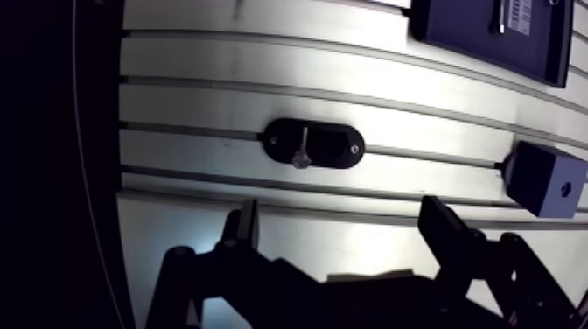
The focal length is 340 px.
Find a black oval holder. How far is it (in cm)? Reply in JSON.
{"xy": [313, 143], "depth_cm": 33.2}
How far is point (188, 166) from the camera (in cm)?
35.0
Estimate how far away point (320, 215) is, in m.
0.361
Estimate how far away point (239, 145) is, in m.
0.343
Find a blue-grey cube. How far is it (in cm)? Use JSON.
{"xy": [544, 179], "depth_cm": 29.1}
